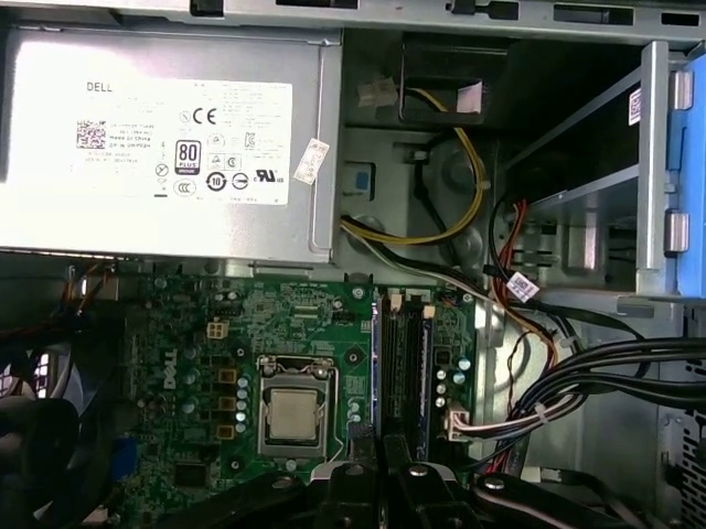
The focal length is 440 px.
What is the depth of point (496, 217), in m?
0.295
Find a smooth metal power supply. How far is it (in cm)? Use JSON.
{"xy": [66, 220], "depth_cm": 15.0}
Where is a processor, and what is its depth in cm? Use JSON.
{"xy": [296, 417], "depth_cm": 28.6}
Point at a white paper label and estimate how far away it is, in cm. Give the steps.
Location: (182, 144)
Opposite edges: (52, 133), (289, 144)
Size in pixels = √((289 − 52)² + (144 − 133)²) = 237 px
True size ≈ 8.3 cm
Distance from the camera = focal length × true size ÷ size in pixels = 440 × 8.3 ÷ 237 = 15.4 cm
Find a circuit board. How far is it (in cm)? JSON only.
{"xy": [200, 343], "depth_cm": 28.5}
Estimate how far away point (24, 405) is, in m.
0.181
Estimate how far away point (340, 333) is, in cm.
29.1
